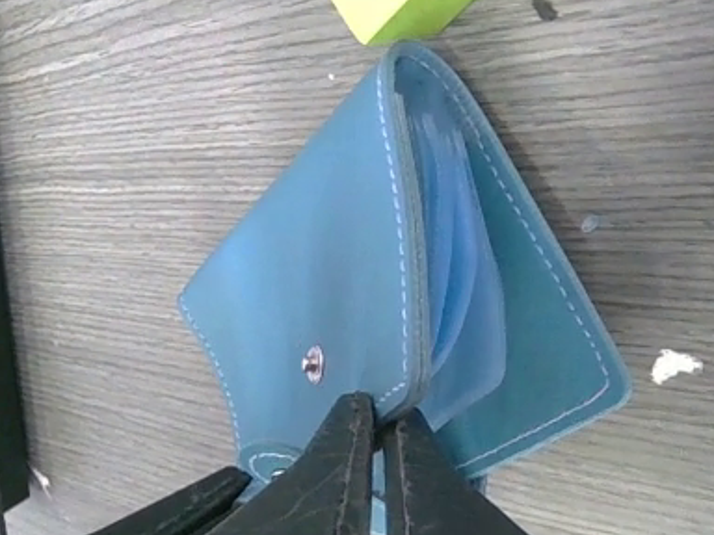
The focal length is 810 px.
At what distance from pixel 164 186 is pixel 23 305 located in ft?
0.345

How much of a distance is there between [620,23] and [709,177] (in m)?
0.032

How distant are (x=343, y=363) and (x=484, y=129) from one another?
0.054 m

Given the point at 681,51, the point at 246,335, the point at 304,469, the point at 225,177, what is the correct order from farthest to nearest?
the point at 225,177, the point at 246,335, the point at 681,51, the point at 304,469

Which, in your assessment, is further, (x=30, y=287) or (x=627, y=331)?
(x=30, y=287)

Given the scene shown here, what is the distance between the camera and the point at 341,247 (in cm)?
15.4

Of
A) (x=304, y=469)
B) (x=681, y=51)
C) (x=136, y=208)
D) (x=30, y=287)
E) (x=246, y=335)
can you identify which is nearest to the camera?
(x=304, y=469)

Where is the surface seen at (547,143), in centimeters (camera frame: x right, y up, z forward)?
(3.8, 2.4, 15.9)

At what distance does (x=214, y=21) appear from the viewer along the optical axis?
8.08 inches

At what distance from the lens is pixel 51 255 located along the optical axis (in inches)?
11.15

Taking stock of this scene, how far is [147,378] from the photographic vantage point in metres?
0.269

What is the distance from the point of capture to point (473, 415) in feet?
0.520

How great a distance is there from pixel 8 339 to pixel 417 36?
0.222 m

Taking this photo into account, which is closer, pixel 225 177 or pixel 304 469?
pixel 304 469

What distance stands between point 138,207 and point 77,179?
0.095ft

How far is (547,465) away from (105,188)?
0.157 meters

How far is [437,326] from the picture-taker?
5.67 inches

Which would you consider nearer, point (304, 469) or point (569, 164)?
point (304, 469)

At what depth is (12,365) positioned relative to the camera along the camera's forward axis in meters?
0.318

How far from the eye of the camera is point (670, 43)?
14.0 cm

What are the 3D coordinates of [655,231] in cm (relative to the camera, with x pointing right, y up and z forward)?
(5.6, 0.7, 15.0)

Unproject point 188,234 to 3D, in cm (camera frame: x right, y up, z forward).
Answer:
(-4.8, 0.9, 23.5)

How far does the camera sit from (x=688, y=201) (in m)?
0.145
